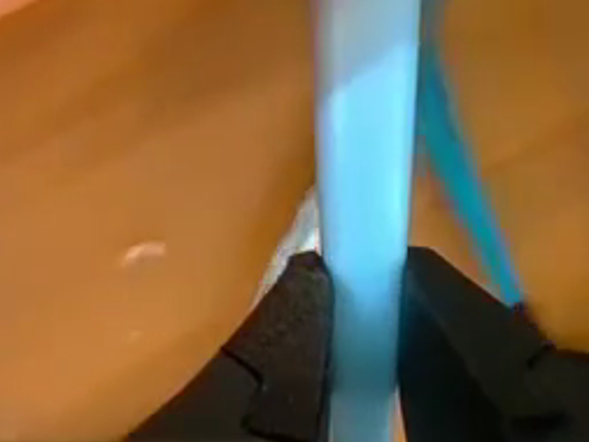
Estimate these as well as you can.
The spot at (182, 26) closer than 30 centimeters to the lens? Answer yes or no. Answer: Yes.
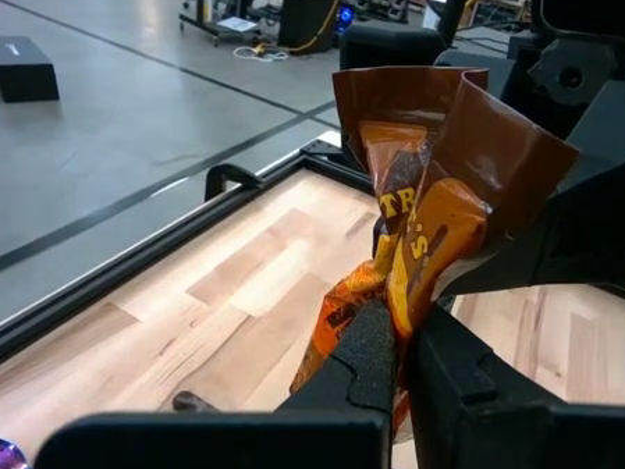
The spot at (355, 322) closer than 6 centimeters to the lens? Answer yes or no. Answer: No.
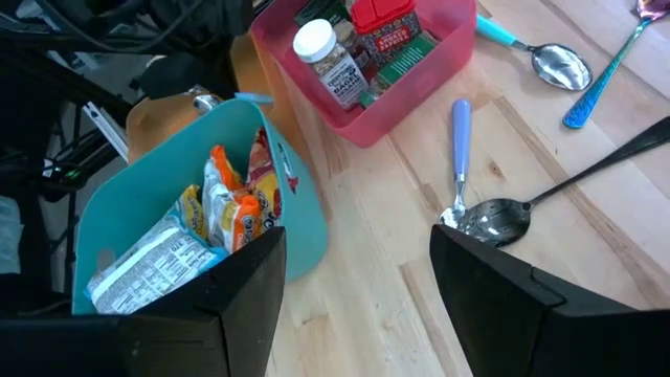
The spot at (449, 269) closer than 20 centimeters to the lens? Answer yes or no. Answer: Yes.
